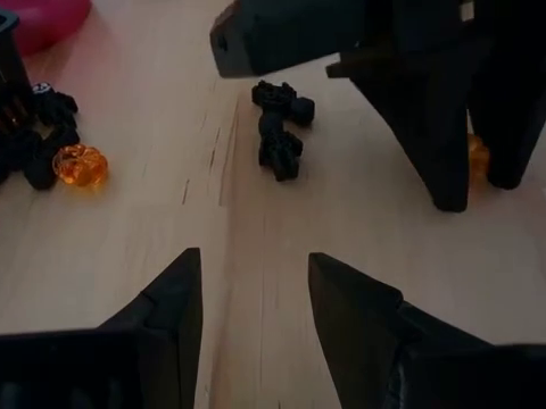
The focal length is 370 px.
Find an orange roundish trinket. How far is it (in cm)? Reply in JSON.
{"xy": [79, 160], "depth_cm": 17.1}
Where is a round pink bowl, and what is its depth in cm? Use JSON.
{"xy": [51, 17], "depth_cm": 22.7}
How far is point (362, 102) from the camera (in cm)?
19.3
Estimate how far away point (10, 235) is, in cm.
16.3
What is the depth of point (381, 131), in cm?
18.2
